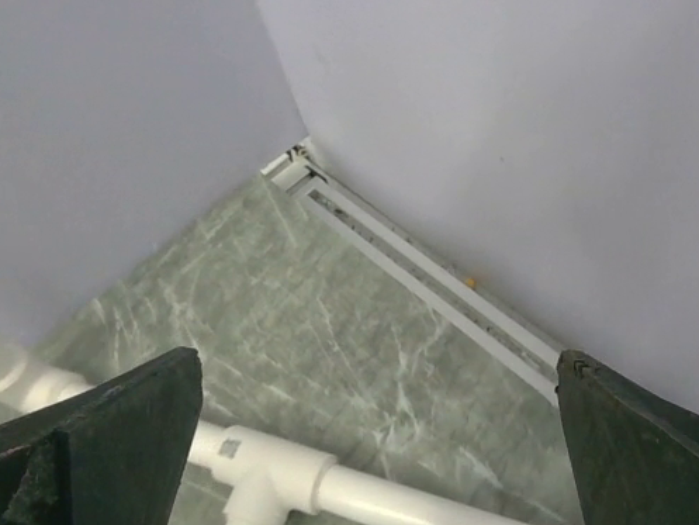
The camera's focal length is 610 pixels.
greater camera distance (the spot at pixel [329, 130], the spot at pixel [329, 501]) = The spot at pixel [329, 130].
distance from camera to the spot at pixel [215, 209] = 50.8 centimetres.
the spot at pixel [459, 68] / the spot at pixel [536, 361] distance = 18.5 centimetres.
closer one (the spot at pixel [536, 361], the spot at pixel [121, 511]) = The spot at pixel [121, 511].
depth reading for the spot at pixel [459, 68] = 30.8 centimetres.
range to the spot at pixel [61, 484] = 9.1 centimetres.
